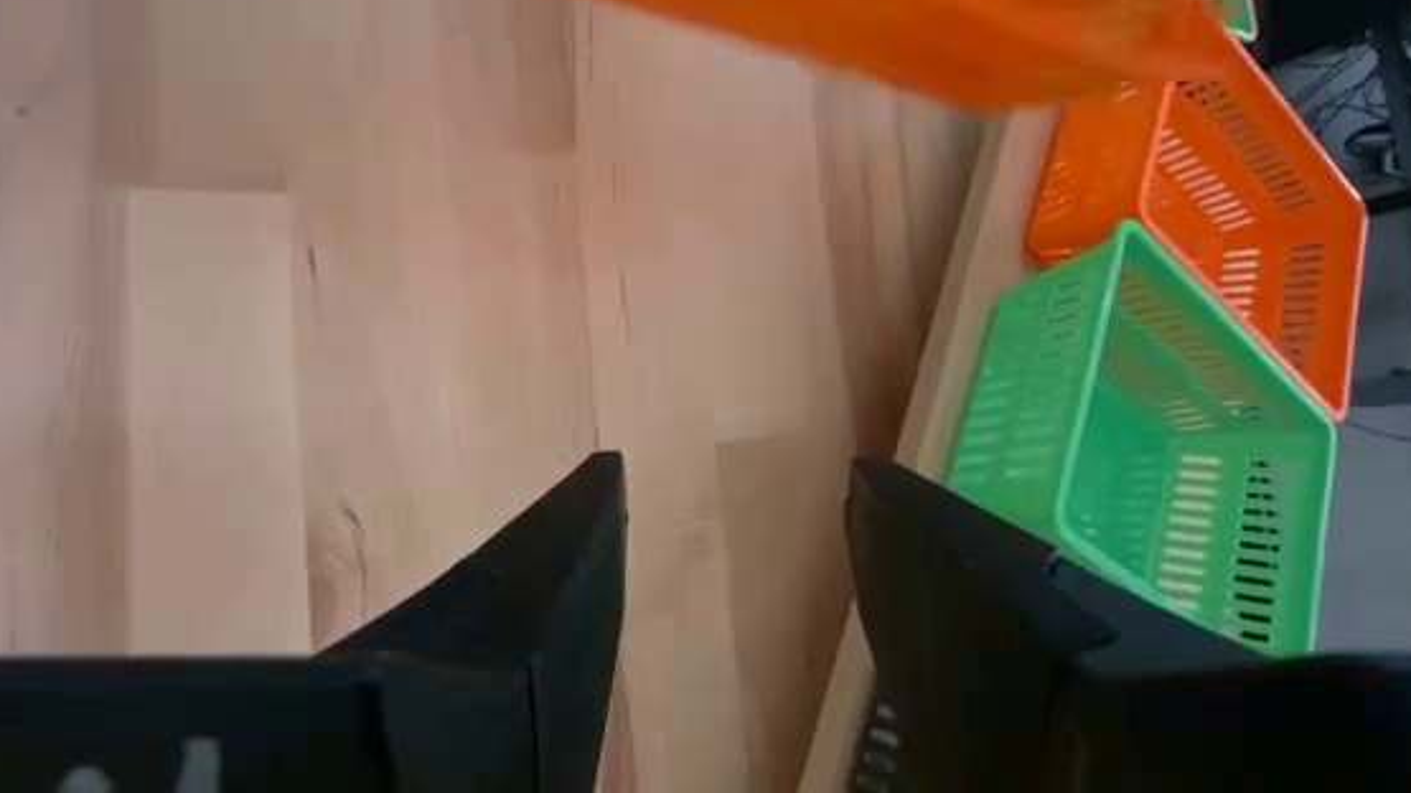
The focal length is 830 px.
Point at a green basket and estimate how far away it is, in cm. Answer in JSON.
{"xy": [1145, 440], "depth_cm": 36.3}
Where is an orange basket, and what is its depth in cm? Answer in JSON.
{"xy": [1191, 156], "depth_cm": 37.4}
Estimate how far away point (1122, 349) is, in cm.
32.4
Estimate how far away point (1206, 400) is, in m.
0.336
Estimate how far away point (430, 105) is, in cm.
26.4
